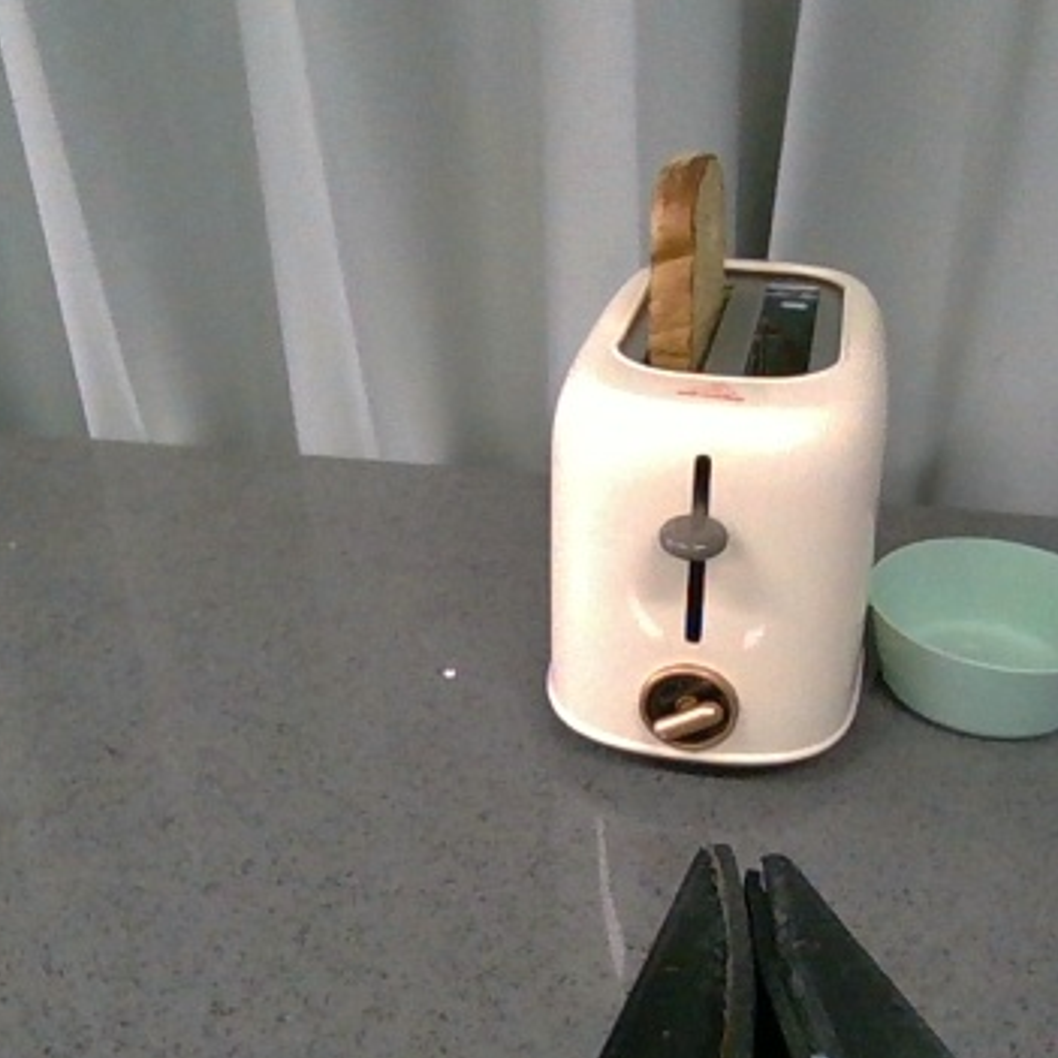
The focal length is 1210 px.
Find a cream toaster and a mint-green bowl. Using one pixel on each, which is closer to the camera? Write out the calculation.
Cream toaster: at (718, 489), depth ≈ 42.9 cm
Mint-green bowl: at (999, 637), depth ≈ 59.8 cm
Compare the depths: 42.9 < 59.8
Closer: cream toaster
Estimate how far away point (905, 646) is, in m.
0.52
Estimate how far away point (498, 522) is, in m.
0.72
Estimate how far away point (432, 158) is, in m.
0.69
